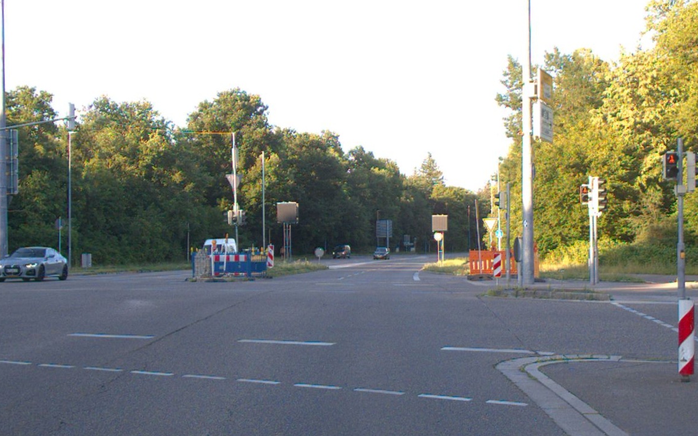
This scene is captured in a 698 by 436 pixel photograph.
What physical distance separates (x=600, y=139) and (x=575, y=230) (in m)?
7.23

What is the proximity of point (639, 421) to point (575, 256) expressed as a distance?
4953 cm

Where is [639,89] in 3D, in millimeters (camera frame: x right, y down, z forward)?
(19374, -8153, 65143)

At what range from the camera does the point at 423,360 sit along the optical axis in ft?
38.9

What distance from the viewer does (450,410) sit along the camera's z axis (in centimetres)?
856

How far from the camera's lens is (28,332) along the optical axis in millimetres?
16111

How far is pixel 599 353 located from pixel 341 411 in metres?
5.03

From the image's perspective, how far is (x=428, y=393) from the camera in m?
9.52

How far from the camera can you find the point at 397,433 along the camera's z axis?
7.66 m

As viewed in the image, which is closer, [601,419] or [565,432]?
[565,432]

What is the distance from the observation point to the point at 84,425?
7.99 m

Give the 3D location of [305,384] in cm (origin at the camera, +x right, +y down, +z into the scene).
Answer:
(-44, 162, 1003)

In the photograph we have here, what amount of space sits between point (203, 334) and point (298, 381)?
5391 millimetres

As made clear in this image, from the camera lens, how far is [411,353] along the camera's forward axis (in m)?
12.5

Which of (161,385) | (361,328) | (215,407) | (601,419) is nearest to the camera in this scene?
(601,419)

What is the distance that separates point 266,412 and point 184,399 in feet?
3.99

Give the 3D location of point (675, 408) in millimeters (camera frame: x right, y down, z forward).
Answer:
(2885, 1606, 8565)

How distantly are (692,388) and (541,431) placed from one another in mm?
2859

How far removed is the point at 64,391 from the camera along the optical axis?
32.1ft

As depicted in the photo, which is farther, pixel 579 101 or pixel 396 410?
pixel 579 101

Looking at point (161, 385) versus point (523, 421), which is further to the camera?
point (161, 385)

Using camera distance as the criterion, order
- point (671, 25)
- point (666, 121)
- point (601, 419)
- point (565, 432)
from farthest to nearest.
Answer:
1. point (671, 25)
2. point (666, 121)
3. point (601, 419)
4. point (565, 432)

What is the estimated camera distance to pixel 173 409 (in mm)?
8692
